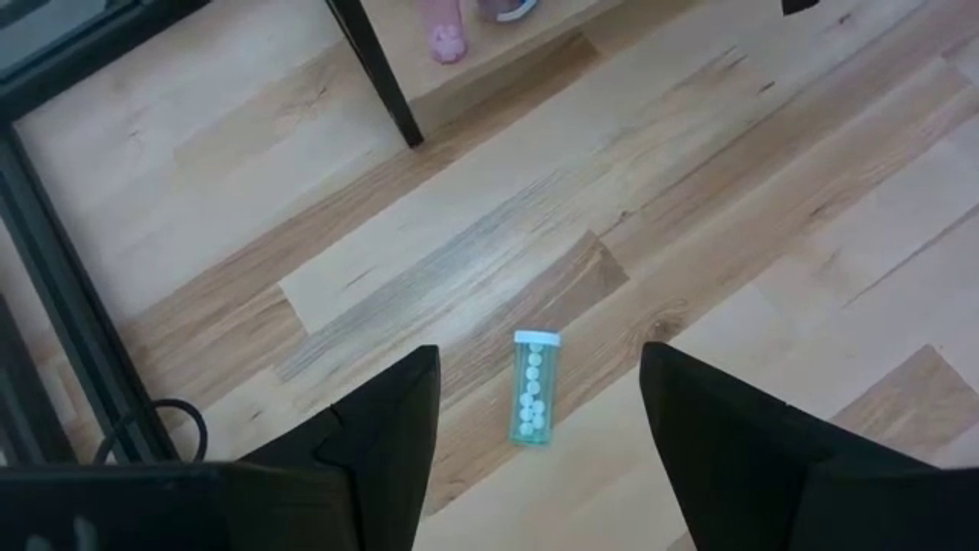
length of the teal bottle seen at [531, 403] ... 0.066 m.
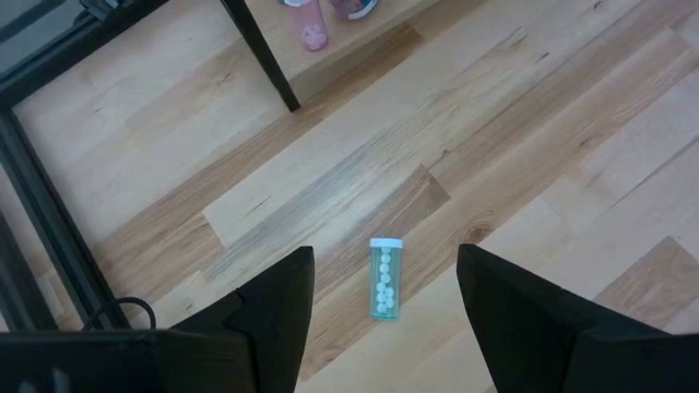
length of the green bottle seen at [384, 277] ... 0.066 m.
